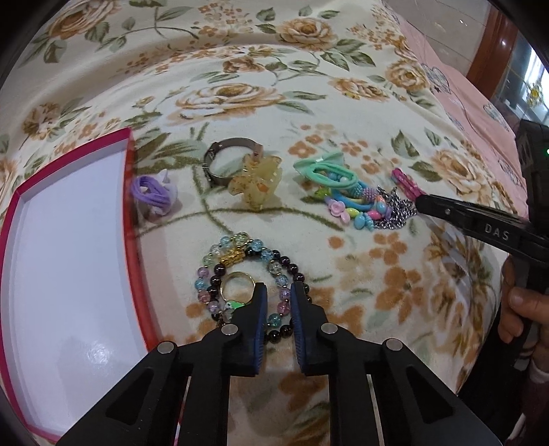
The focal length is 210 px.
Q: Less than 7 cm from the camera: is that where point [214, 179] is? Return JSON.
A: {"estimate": false}
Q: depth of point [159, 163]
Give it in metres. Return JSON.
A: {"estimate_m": 0.182}
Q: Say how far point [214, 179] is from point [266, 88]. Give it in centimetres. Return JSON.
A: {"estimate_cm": 20.5}
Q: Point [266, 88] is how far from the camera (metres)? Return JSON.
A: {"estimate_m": 0.268}
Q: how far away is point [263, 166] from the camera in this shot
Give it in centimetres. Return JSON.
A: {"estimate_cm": 14.5}
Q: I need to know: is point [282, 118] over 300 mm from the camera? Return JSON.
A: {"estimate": false}
